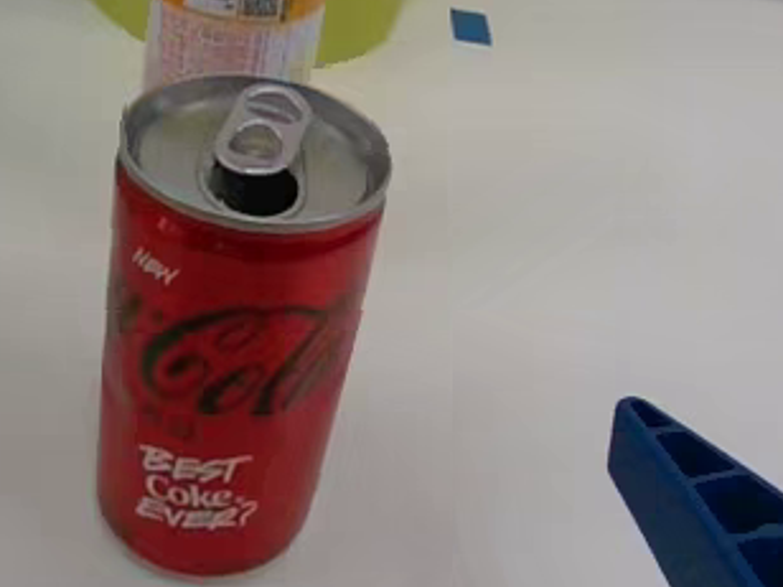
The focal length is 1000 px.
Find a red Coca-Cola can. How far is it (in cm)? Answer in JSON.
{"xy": [242, 252], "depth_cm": 17.2}
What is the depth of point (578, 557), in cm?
24.6
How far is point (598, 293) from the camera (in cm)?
33.6
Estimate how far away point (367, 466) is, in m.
0.26
